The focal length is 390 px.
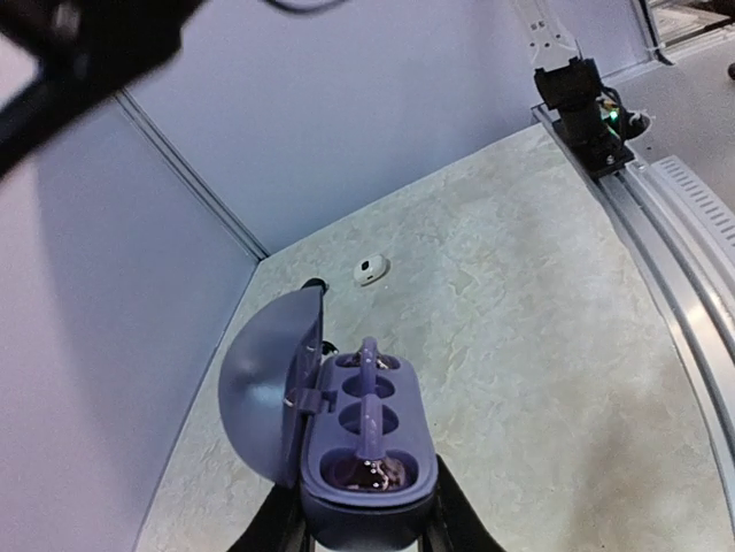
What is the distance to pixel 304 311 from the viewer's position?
8.8 centimetres

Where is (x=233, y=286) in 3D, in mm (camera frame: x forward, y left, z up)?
(893, 309, -39)

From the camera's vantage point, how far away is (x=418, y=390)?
0.095m

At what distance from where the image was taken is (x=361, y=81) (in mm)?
695

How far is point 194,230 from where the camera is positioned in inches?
33.35

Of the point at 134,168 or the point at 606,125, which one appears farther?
the point at 134,168

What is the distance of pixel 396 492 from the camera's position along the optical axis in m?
0.062

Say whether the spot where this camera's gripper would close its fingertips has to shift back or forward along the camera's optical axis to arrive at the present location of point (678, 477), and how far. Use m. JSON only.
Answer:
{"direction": "forward", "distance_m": 0.086}

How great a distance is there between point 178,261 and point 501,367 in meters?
0.692

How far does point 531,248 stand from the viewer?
428 mm

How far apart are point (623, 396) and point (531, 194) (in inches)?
12.61

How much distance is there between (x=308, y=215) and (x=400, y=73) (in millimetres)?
397

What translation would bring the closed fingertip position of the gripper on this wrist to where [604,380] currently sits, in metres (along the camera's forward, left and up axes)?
(0.176, -0.195, -0.036)

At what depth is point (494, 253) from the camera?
0.461 metres

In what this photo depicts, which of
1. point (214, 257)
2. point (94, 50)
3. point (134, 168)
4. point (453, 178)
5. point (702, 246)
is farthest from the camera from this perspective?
point (214, 257)

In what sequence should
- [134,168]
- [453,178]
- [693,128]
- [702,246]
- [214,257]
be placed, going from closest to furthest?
[702,246] < [693,128] < [453,178] < [134,168] < [214,257]

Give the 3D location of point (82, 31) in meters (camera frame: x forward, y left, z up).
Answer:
(0.052, 0.054, 0.046)

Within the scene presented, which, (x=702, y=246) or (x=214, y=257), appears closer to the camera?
(x=702, y=246)

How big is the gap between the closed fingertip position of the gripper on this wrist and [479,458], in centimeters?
24.1

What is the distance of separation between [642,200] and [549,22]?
23.1 cm

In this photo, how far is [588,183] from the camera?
0.440 m

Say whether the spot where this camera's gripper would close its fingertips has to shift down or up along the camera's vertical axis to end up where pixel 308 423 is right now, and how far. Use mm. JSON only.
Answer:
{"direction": "up", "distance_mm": 20}

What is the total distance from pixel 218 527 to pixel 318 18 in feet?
2.696

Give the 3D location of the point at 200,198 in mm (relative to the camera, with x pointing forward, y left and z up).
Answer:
(897, 404, 177)

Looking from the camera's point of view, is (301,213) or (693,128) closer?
(693,128)

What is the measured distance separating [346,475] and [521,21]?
47.9 centimetres

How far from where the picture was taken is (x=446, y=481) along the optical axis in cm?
7.8
